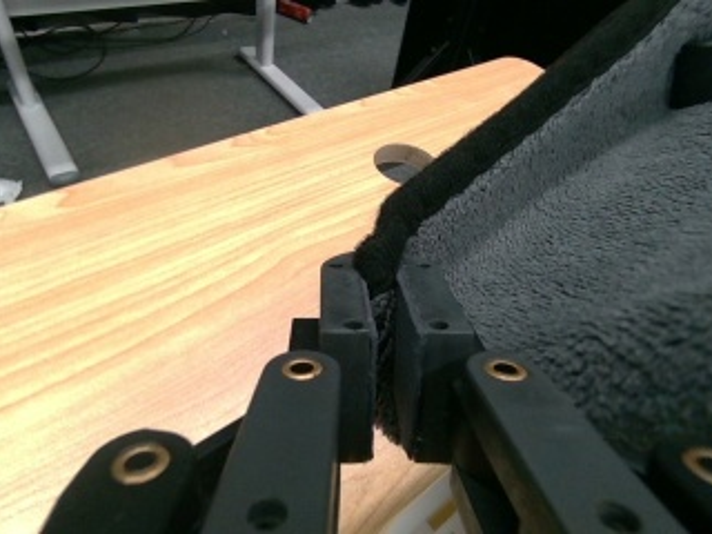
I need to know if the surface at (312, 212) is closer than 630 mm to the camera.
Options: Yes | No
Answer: Yes
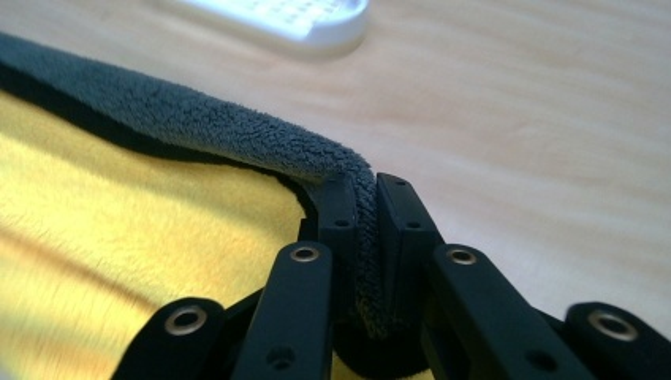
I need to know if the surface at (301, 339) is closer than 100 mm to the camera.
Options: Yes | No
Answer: Yes
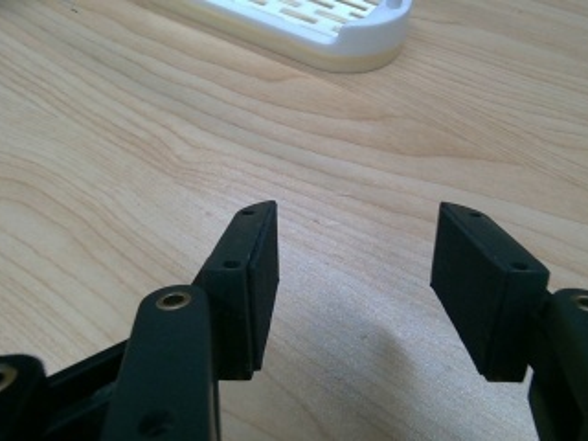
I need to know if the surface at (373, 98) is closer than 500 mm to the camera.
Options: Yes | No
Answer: Yes
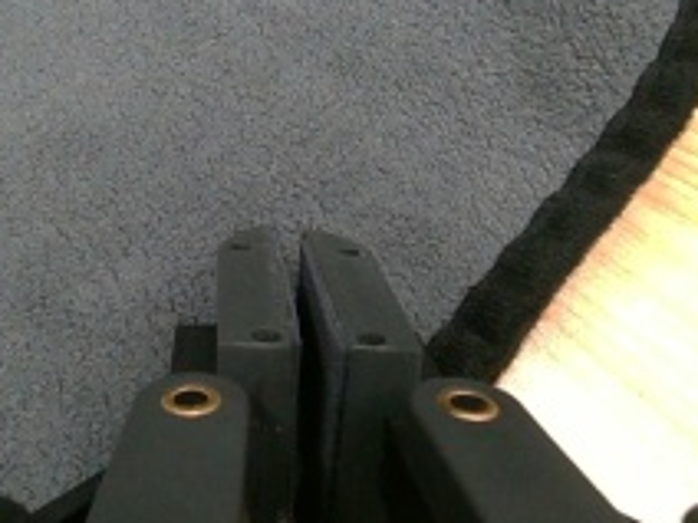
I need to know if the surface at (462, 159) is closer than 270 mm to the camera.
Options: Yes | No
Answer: Yes
